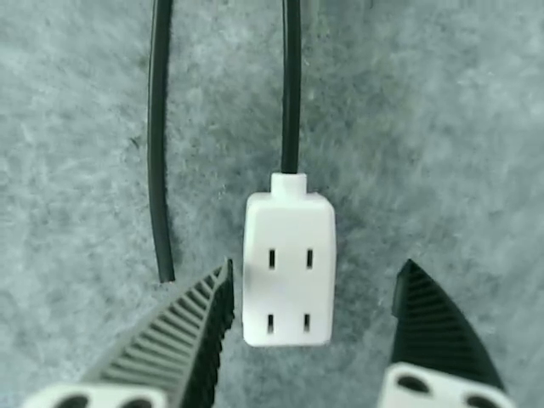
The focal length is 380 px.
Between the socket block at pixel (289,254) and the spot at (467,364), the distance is 0.057 m.
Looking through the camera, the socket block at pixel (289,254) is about 0.121 m away.
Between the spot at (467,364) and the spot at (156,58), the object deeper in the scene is the spot at (156,58).
